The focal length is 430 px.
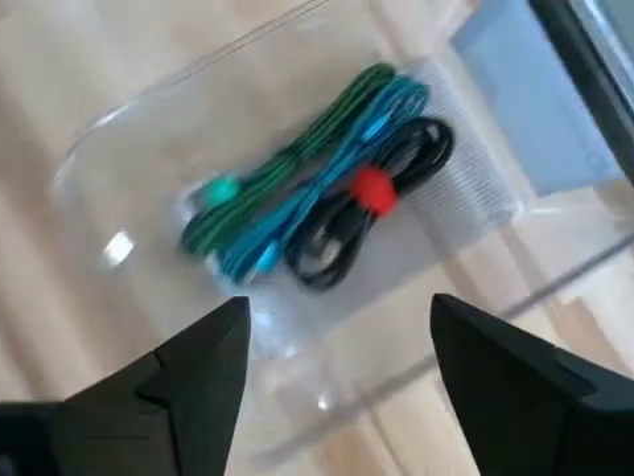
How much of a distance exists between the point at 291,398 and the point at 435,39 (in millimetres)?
249

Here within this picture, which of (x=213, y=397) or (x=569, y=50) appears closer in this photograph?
(x=213, y=397)

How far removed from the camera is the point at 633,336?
11.25 inches

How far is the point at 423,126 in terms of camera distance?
249mm

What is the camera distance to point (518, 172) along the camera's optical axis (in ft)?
0.926

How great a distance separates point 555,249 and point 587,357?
0.074m

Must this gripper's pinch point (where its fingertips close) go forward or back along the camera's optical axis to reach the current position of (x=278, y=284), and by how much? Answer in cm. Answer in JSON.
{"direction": "forward", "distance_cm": 16.0}

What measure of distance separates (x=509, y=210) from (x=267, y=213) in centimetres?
15.7

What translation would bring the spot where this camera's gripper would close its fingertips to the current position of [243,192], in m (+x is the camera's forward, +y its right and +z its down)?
(0.144, -0.051, -0.046)

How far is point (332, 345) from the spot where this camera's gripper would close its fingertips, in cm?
17.0

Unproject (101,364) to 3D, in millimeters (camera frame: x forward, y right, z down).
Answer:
(261, -135, 79)

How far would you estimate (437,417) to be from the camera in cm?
27.5

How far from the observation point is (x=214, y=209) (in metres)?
0.247

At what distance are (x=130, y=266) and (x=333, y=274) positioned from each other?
12.7cm

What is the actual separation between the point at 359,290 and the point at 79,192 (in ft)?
0.615

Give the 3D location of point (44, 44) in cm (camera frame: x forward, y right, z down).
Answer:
(26.5, -17.4, -12.3)

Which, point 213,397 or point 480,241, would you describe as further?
point 480,241

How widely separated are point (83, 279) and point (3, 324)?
5.6 centimetres

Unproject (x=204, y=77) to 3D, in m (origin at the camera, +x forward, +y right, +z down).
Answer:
(0.271, -0.072, -0.103)

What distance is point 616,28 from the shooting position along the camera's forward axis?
288mm

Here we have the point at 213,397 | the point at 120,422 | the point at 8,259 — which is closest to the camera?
the point at 120,422

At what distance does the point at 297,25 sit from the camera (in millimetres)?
276

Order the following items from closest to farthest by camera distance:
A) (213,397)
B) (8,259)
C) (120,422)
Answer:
(120,422) → (213,397) → (8,259)

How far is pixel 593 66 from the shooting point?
0.283 metres

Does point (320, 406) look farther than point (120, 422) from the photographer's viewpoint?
Yes

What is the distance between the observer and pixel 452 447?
0.275 m

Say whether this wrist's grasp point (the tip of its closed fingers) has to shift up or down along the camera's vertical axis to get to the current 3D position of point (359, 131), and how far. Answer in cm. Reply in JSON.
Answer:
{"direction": "up", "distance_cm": 8.2}
